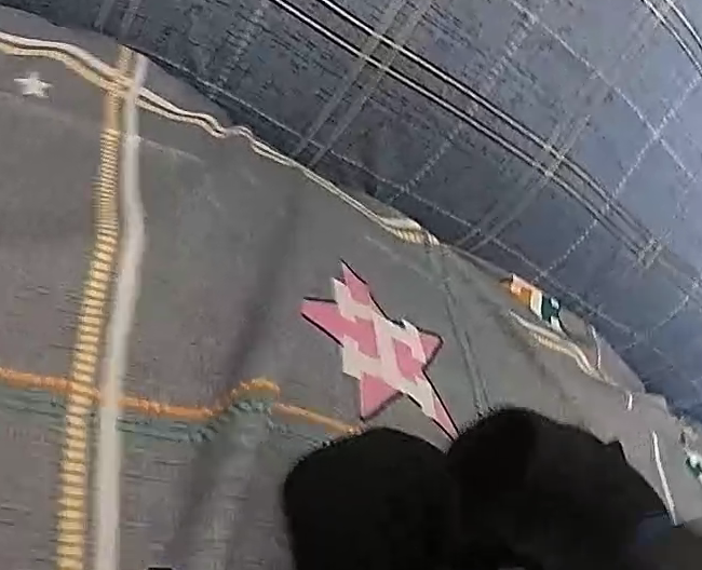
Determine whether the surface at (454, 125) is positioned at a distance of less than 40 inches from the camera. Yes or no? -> Yes
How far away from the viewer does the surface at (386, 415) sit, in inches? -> 12
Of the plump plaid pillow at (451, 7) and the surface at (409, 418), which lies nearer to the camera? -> surface at (409, 418)
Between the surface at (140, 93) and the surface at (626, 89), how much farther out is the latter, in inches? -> 5
